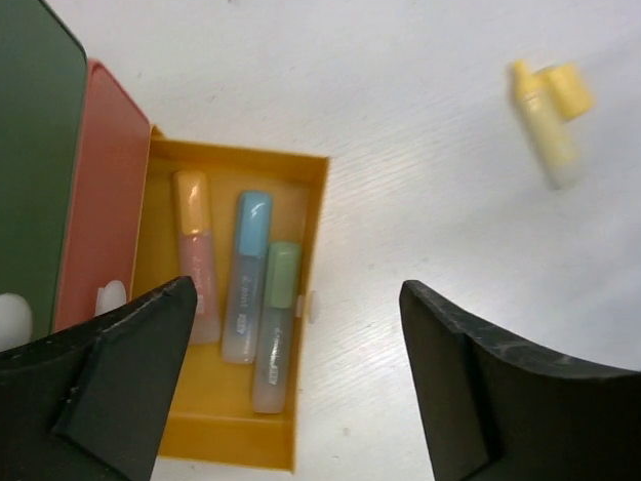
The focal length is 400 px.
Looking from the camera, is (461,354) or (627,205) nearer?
(461,354)

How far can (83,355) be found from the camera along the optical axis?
0.262 ft

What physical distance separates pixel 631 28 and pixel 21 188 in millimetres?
432

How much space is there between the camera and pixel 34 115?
0.354 feet

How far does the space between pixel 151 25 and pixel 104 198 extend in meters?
0.193

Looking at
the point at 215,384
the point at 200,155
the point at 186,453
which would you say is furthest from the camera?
the point at 215,384

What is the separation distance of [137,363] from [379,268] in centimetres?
21.7

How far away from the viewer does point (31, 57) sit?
0.105 metres

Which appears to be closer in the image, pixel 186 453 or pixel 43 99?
pixel 43 99

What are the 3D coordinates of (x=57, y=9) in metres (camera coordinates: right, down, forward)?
(-0.188, -0.165, 0.281)

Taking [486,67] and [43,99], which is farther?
[486,67]

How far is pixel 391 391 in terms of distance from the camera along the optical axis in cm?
29.6

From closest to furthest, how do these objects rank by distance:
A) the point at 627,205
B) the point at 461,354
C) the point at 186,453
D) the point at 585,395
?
the point at 585,395 < the point at 461,354 < the point at 186,453 < the point at 627,205

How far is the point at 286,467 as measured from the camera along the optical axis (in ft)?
0.745

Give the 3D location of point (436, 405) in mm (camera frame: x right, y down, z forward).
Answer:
(31, 45, 109)

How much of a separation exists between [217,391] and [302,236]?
4.85 inches

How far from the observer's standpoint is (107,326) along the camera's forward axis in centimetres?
9.5

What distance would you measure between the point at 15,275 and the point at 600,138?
387 millimetres

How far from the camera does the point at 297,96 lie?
298 millimetres

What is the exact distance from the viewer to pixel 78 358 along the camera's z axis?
78 mm

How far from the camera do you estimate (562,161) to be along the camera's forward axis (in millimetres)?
319

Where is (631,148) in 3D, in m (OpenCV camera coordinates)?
(0.250, -0.074, 0.327)

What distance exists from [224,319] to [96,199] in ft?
0.470
